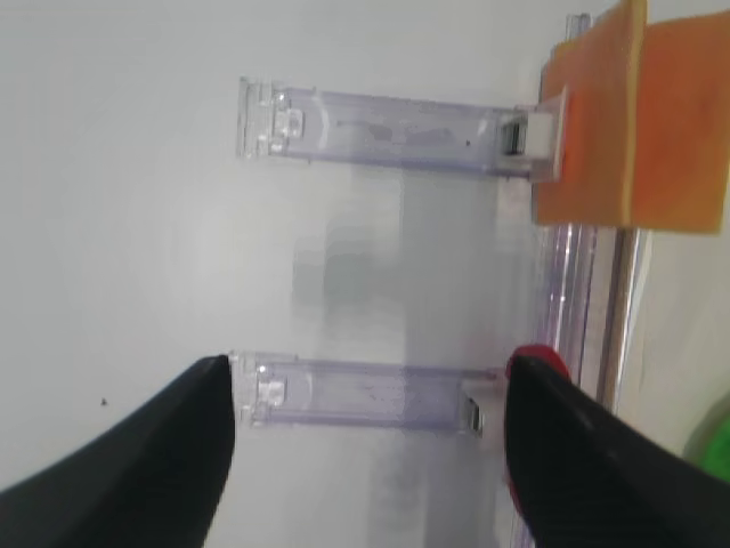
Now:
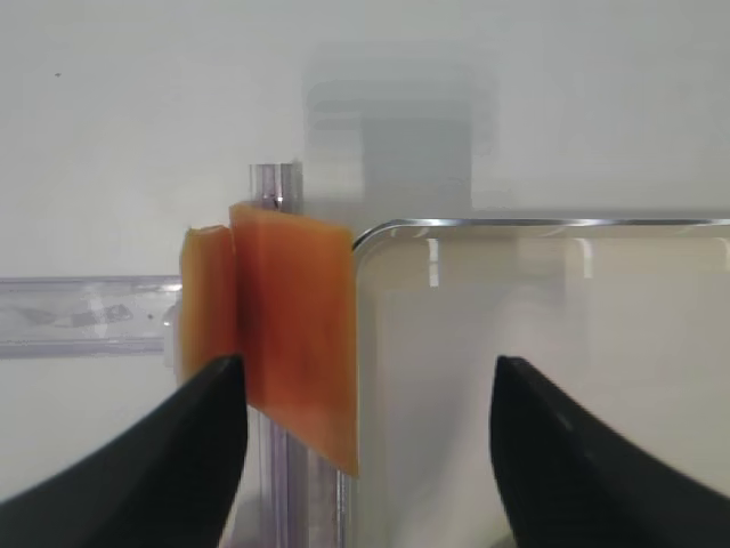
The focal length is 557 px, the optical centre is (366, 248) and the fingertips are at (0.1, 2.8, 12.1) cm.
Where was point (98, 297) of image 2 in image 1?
[429, 119]
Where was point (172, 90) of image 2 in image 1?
out of view
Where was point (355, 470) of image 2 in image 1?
[713, 228]
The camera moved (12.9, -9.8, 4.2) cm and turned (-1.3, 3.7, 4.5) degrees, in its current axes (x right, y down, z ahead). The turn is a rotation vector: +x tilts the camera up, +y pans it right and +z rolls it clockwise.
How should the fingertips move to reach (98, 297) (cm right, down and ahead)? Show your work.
Match in image 1: (429, 119)
Lens distortion: small
Without the rotation = (429, 119) rotated by (1.3, -3.7, -4.5) degrees = (382, 103)
Shift in x = 382 - 98 = 284 px
Pixels from centre = 382 - 366 = 16 px
Depth = (focal length * move right - pixels from centre * move ahead) / shift = (557 * 12.9 - 16 * 4.2) / 284 = (7185.3 - 67.2) / 284 = 7118.1 / 284 = 25.1 cm
Right of the camera: about -11.9 cm
Down from the camera: about 2.2 cm
From the fingertips = (right, down, depth) - fingertips = (-11.9, 2.2, 25.1) - (0.1, 2.8, 12.1) = (-12.0, -0.6, 13.0) cm
Between the fingers? no
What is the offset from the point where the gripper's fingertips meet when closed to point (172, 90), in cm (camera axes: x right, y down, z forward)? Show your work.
Match in image 1: out of view, so can't triangulate
Depth: about 24.6 cm
Right of the camera = (x - centre x) * depth / focal length = (172 - 366) * 24.6 / 557 = -8.6 cm
Down from the camera = (y - centre y) * depth / focal length = (90 - 248) * 24.6 / 557 = -7.0 cm
From the fingertips = (right, down, depth) - fingertips = (-8.6, -7.0, 24.6) - (0.1, 2.8, 12.1) = (-8.7, -9.8, 12.5) cm
Between the fingers? no
